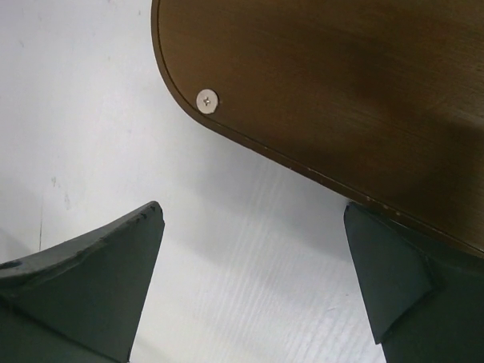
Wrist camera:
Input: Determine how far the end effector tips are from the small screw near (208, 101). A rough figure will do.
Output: 6 cm
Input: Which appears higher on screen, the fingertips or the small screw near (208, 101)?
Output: the small screw near (208, 101)
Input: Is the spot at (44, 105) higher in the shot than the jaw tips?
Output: yes
